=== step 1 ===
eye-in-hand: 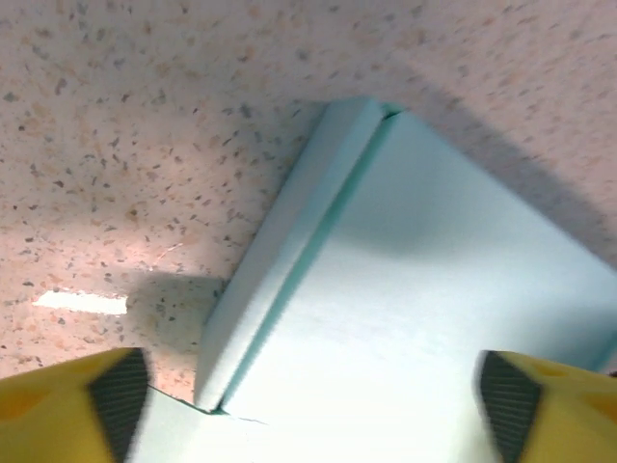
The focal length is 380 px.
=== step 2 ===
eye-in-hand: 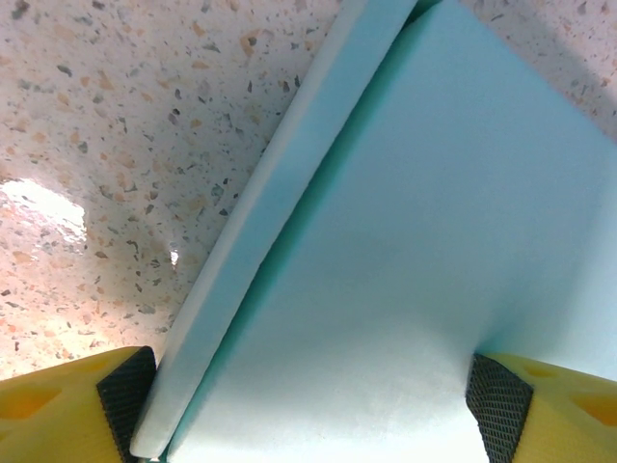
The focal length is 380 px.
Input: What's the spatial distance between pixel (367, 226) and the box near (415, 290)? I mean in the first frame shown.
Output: Approximately 1.1 inches.
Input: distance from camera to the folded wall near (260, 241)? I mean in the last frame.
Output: Approximately 2.6 inches.
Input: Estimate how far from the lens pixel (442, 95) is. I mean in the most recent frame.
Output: Approximately 2.7 inches.
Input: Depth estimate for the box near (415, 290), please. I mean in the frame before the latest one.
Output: Approximately 4.7 inches.
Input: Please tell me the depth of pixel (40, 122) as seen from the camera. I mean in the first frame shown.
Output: Approximately 4.4 inches.
